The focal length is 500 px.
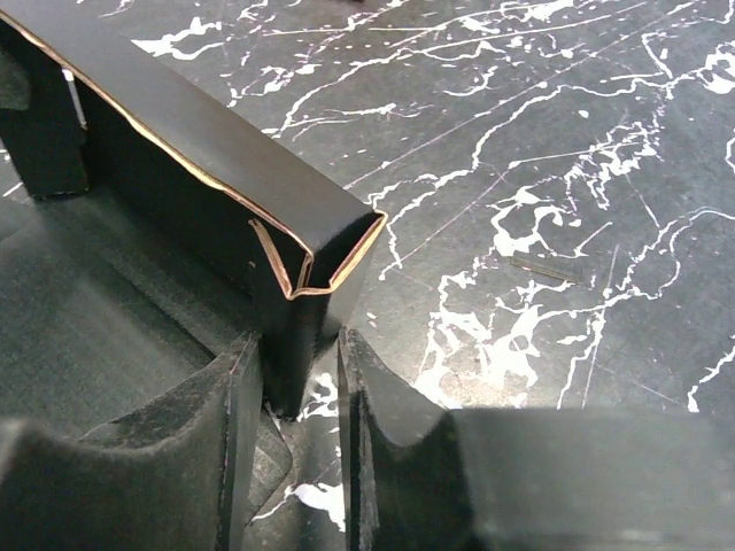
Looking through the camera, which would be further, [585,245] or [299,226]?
[585,245]

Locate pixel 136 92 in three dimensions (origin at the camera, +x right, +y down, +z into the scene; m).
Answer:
(-0.057, -0.045, 0.118)

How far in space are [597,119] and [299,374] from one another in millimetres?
222

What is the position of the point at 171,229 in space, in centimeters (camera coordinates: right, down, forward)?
(-7.5, -1.8, 18.3)

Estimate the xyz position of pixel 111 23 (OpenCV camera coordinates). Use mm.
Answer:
(-130, -128, 242)

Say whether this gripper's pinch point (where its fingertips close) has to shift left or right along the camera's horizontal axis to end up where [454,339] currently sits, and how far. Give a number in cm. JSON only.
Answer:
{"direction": "right", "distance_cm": 5.3}

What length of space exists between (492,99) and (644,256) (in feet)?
0.350

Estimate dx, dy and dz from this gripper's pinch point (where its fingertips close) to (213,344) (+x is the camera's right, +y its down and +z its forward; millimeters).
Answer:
(-34, 5, 24)

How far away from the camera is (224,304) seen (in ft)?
0.590

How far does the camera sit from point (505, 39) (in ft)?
0.961

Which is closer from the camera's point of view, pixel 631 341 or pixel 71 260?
pixel 71 260

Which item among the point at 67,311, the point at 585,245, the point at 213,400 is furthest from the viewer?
the point at 585,245

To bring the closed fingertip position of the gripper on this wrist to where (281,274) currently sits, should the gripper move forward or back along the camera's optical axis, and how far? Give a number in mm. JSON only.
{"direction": "back", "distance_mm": 46}

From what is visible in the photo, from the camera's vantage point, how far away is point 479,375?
18.6 cm

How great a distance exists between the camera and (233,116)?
122 millimetres

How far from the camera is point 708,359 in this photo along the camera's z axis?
209mm

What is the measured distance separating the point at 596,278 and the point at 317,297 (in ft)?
0.525

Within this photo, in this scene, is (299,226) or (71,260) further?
(71,260)

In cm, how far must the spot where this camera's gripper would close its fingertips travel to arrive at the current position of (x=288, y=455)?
4.1

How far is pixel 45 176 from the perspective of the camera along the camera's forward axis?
0.178 meters

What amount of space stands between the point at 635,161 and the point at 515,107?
0.214 ft

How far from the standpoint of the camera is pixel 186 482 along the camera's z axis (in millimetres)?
66

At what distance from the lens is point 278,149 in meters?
0.118

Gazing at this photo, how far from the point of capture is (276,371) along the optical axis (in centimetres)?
14.0

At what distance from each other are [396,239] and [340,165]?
44mm

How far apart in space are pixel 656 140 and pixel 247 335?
9.59 inches

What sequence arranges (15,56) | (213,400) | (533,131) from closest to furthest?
(213,400) → (15,56) → (533,131)
